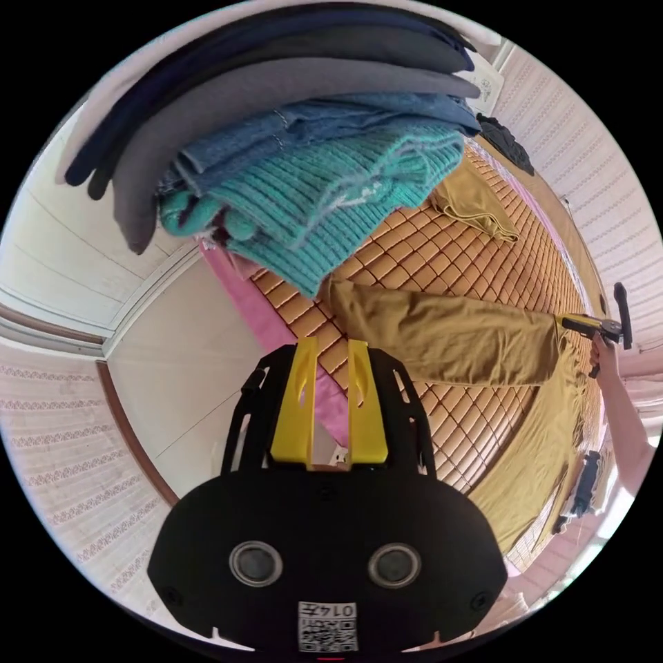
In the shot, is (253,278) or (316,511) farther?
(253,278)

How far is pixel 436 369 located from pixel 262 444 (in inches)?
8.52

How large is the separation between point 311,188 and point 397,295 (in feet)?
0.537

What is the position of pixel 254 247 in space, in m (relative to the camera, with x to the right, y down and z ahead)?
(-0.063, -0.071, 0.137)

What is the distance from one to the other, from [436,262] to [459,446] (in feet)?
0.834

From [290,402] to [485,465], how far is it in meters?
0.326

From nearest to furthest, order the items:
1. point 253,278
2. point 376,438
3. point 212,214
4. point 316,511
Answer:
1. point 316,511
2. point 376,438
3. point 212,214
4. point 253,278

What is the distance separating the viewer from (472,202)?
264 mm

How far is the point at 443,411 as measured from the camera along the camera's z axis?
209 mm

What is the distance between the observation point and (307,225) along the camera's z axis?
10.2cm

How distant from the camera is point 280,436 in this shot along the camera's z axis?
65mm

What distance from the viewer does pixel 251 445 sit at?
2.37 inches

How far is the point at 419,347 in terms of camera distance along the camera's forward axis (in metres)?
0.217

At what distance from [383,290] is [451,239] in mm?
166

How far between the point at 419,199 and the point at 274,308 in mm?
190

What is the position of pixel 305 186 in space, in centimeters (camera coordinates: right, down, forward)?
(-1.6, -8.7, 9.1)

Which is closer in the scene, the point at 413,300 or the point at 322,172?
the point at 322,172

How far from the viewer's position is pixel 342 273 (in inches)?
8.88

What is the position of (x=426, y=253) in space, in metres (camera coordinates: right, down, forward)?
(0.130, -0.118, 0.242)

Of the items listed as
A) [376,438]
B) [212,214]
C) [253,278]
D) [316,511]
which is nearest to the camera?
[316,511]

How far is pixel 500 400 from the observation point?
0.220 metres

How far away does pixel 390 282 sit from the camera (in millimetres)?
228

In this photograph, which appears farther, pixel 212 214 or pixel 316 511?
pixel 212 214
